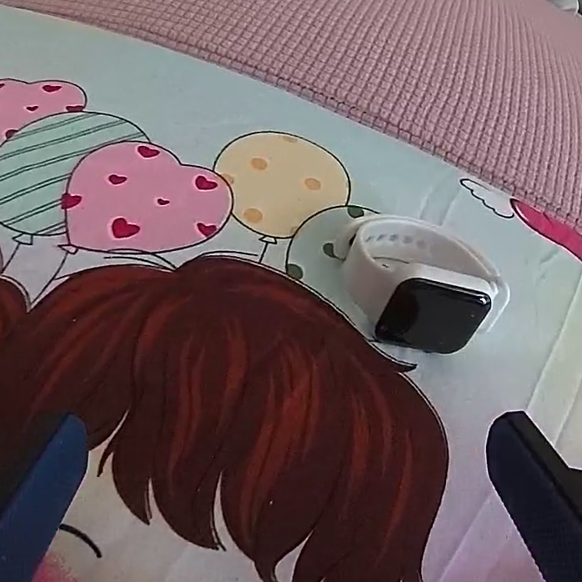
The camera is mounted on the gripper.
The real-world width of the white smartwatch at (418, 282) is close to 0.058 m.
